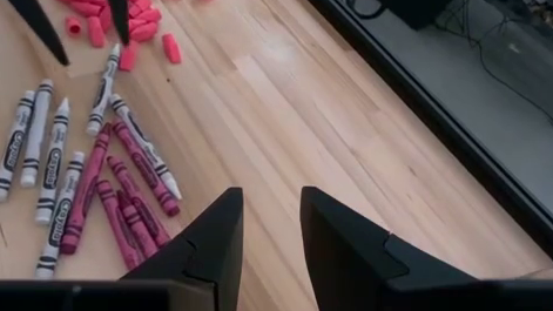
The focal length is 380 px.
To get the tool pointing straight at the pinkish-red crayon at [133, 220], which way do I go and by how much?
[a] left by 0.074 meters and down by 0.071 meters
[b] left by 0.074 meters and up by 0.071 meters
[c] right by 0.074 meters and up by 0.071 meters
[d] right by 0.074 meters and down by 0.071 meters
[a] left by 0.074 meters and down by 0.071 meters
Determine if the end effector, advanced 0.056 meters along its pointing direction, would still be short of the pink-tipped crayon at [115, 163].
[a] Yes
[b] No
[a] Yes
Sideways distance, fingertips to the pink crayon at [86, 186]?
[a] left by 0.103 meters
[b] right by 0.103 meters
[a] left by 0.103 meters
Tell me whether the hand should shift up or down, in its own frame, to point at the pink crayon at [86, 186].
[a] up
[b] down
[b] down
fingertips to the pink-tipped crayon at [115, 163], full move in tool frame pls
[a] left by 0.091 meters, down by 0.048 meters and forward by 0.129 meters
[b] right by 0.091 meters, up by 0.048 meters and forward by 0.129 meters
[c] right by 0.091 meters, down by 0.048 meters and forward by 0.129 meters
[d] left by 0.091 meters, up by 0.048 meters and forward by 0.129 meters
[a] left by 0.091 meters, down by 0.048 meters and forward by 0.129 meters
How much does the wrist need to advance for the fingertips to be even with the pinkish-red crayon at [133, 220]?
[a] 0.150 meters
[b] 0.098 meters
[b] 0.098 meters
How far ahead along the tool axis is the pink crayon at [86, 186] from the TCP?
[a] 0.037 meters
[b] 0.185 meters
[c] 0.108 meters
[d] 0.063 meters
[c] 0.108 meters
